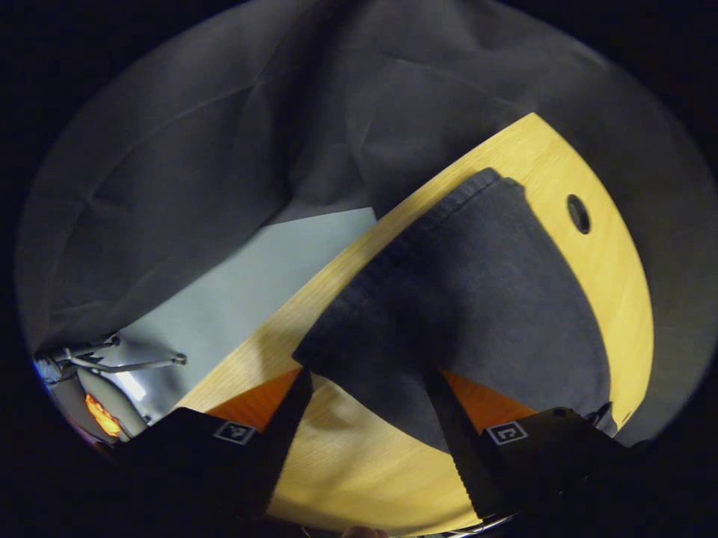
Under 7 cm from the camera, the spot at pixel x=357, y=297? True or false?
False

